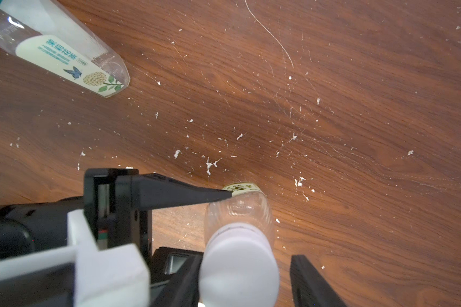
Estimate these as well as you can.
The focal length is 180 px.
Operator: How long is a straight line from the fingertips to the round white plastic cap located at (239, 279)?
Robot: 0.010 m
